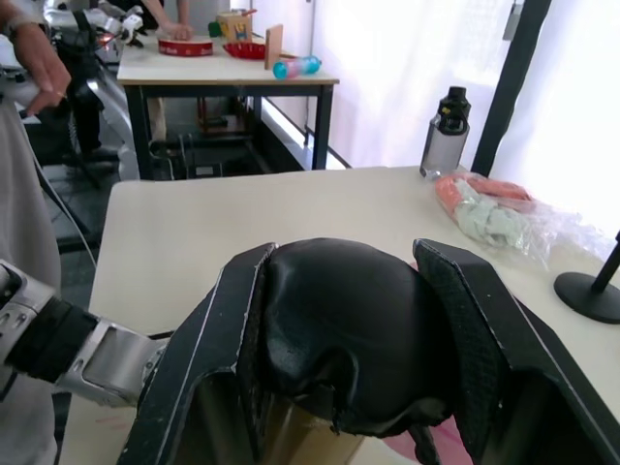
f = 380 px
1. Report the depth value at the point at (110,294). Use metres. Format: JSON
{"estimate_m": 0.49}
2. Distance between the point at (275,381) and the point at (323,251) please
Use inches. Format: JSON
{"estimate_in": 1}
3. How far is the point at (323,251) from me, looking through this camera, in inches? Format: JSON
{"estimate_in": 3}
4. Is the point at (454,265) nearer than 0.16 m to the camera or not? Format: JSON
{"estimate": true}
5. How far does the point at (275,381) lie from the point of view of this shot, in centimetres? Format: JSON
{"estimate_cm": 7}
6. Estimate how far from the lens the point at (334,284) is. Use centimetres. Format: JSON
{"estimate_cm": 7}
